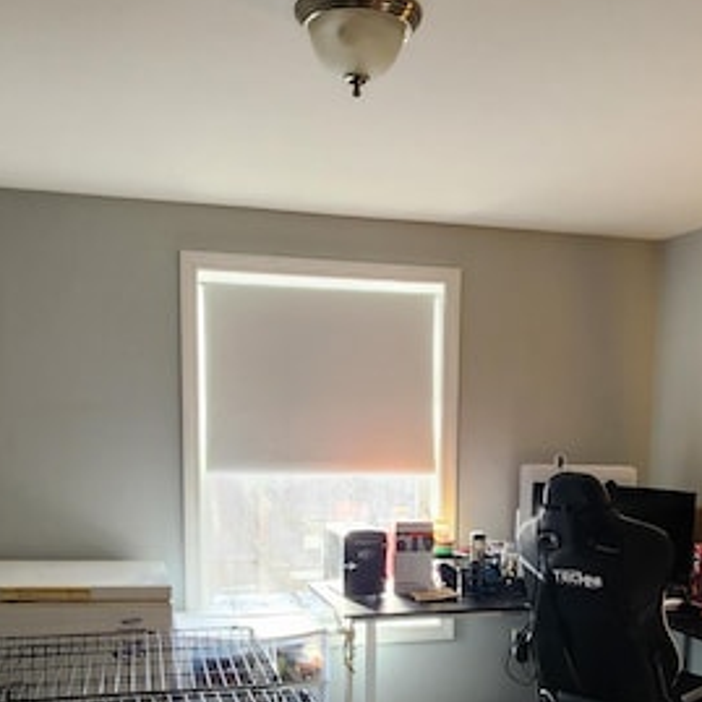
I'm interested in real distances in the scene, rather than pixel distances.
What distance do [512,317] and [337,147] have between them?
1.46 meters

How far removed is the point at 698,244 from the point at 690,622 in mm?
1820

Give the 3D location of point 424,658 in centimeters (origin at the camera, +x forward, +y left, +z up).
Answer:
(388, -33, -138)

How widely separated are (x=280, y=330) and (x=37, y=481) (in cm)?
115

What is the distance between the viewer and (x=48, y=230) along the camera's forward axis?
12.1 feet

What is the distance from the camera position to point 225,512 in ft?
12.5

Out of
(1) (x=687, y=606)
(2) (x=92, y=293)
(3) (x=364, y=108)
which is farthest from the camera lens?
(2) (x=92, y=293)

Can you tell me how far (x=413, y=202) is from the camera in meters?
3.72

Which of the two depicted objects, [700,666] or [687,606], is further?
[700,666]

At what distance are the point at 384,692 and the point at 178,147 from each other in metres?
2.36

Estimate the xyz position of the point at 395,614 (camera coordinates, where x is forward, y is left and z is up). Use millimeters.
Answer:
(3223, -164, -971)

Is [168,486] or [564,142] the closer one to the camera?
[564,142]

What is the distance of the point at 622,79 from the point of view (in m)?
2.39

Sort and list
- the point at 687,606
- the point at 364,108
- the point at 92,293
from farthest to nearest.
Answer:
the point at 92,293, the point at 687,606, the point at 364,108

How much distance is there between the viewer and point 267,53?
7.49ft

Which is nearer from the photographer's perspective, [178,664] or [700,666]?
[178,664]

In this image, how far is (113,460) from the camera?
12.0 feet

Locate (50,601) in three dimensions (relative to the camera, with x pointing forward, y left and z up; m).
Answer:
(2.97, 1.00, -0.84)

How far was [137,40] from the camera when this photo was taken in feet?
7.36

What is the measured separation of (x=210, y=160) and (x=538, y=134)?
107 cm

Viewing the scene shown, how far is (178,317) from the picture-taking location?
3.77 metres

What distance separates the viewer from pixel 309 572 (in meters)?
3.87

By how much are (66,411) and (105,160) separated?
38.8 inches
